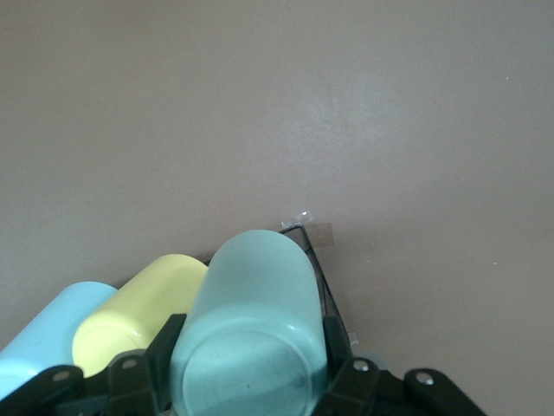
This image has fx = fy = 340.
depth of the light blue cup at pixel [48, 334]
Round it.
Around 0.22 metres
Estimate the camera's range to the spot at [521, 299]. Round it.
Around 0.32 metres
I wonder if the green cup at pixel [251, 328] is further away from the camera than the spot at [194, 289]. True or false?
False
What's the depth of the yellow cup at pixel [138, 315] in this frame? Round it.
Around 0.21 metres
